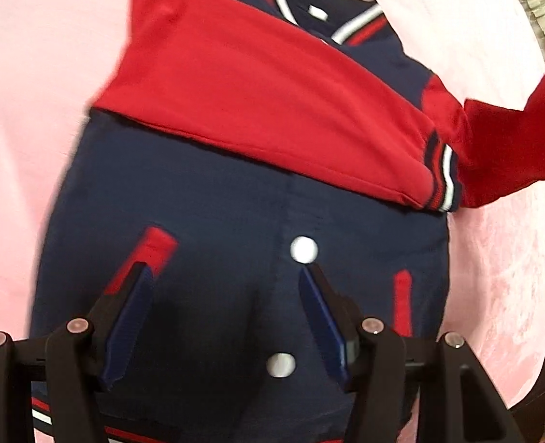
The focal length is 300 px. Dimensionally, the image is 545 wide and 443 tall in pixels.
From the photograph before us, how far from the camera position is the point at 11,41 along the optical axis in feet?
0.509

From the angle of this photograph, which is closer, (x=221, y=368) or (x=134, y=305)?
(x=134, y=305)

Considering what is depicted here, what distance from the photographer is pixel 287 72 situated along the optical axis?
0.178 meters

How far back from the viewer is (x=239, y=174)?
0.551 ft

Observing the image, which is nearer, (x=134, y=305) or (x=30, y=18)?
(x=134, y=305)

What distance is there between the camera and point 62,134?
0.179m

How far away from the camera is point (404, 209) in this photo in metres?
0.227

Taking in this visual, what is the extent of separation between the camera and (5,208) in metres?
0.156

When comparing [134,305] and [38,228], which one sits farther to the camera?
[38,228]

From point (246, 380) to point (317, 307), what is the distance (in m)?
0.078

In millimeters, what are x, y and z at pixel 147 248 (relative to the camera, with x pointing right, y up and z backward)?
(-63, -14, -141)

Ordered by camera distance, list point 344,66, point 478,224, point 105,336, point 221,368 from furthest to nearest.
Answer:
point 478,224
point 344,66
point 221,368
point 105,336

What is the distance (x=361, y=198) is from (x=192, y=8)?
0.585 feet

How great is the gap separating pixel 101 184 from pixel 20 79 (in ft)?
0.519

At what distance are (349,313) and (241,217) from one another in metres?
0.090

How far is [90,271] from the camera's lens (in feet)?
0.422

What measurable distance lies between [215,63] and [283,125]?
5.9 centimetres

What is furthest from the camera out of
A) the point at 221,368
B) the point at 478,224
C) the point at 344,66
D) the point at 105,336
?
the point at 478,224

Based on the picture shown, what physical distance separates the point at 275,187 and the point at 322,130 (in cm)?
5.1

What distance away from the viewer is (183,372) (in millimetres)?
132

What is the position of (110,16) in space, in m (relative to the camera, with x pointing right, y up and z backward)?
(-0.142, 0.186, -0.193)

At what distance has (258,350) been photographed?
0.491 feet

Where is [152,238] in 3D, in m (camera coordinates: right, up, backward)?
(-0.061, -0.009, -0.143)
